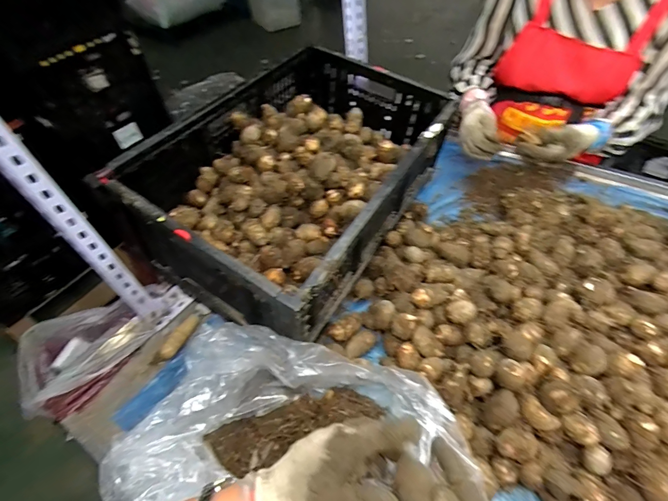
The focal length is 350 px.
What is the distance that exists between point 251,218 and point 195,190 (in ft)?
0.500

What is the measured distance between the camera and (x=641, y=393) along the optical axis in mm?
474

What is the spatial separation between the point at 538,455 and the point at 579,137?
2.027 feet

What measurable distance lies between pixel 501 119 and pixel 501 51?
0.513 ft

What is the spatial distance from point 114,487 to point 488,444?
1.613 ft

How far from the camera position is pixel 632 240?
646 mm

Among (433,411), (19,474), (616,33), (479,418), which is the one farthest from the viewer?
(19,474)

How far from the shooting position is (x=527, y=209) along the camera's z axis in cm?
75.4

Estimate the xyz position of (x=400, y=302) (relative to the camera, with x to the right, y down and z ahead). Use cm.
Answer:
(11.7, 9.2, 61.1)

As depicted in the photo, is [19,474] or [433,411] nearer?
[433,411]

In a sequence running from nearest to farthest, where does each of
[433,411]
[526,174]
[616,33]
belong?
[433,411], [616,33], [526,174]

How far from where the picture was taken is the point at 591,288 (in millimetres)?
585

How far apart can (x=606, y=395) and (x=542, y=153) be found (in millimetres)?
488

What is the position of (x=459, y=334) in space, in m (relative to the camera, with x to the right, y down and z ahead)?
(0.206, 0.138, 0.571)

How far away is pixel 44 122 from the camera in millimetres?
1454

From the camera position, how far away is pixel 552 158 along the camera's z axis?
2.453ft

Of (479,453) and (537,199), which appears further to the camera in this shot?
(537,199)

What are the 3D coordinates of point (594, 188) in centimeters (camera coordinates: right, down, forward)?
(63.7, -15.1, 85.5)

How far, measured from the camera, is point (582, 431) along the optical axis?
1.497 feet

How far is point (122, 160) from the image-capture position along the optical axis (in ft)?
1.905

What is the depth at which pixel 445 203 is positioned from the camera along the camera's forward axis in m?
0.849

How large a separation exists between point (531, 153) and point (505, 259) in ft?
0.842

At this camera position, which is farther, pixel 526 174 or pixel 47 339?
pixel 526 174
